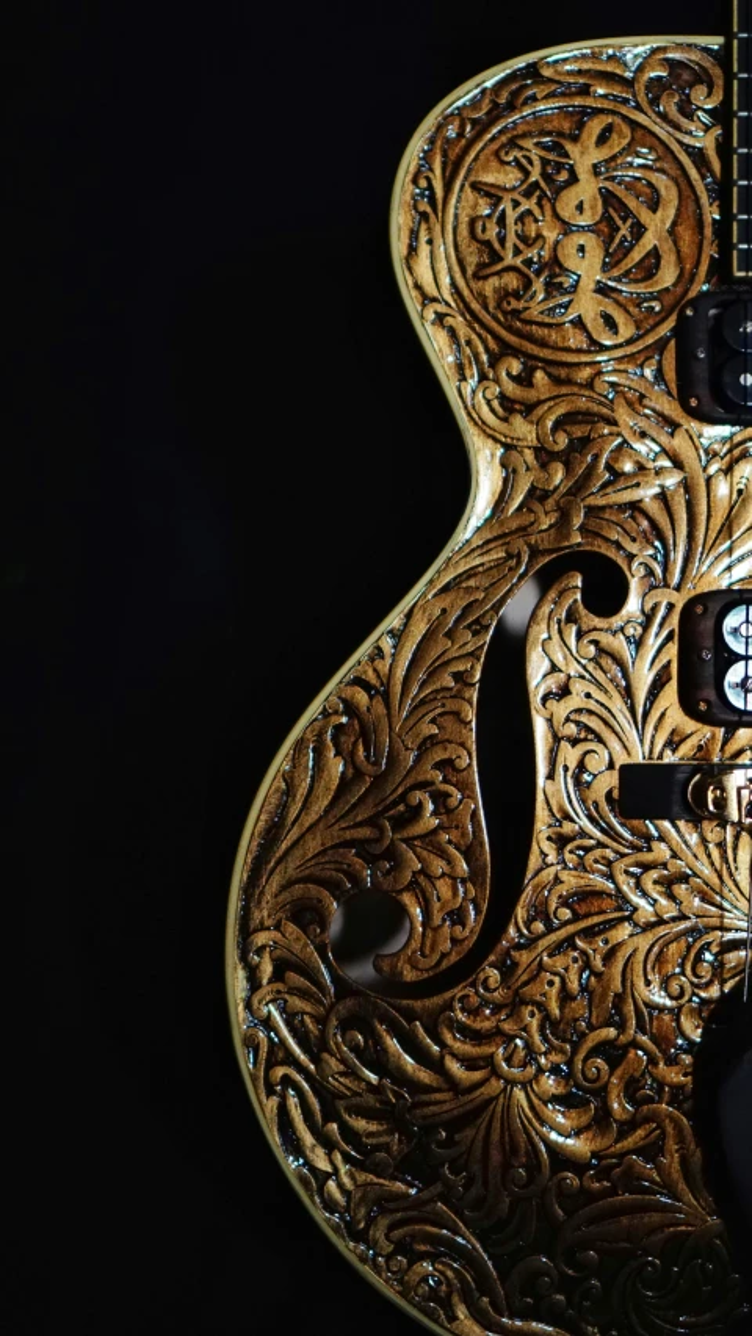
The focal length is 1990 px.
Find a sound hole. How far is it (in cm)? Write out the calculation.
Position in the image: (495, 785)
Endpoints: (386, 995), (592, 553)
Span in the image = sqrt((592 - 386)^2 + (995 - 553)^2) = 488 px
Actual span ≈ 16.2 cm
Depth = focal length * actual span / span in the image = 1990 * 16.2 / 488 = 66.1 cm
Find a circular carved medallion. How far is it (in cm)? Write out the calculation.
Position in the image: (577, 229)
Endpoints: (445, 216), (708, 241)
Span in the image = sqrt((708 - 445)^2 + (241 - 216)^2) = 264 px
Actual span ≈ 8.8 cm
Depth = focal length * actual span / span in the image = 1990 * 8.8 / 264 = 66.3 cm
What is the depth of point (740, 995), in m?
0.659
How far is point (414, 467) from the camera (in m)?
0.746
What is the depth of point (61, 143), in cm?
74.5
